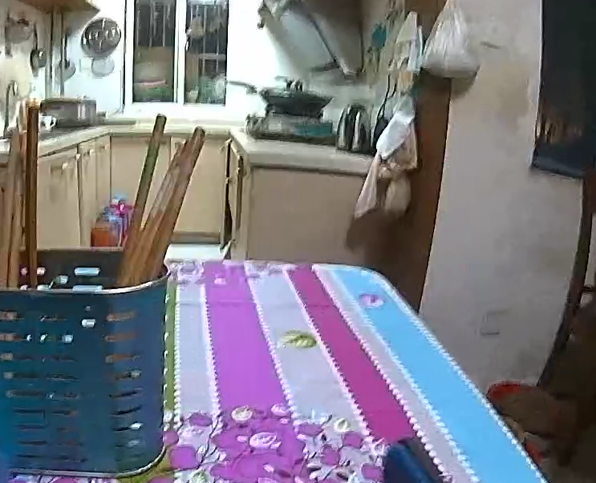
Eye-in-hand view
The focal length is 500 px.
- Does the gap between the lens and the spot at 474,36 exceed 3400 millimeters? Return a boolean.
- False
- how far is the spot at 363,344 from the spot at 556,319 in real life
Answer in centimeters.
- 159.3 centimeters
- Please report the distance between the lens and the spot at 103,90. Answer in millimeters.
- 3259 millimeters
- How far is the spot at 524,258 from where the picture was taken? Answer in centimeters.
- 167.0 centimeters
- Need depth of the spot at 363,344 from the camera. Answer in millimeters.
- 533 millimeters
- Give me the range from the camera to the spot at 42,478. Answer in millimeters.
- 273 millimeters
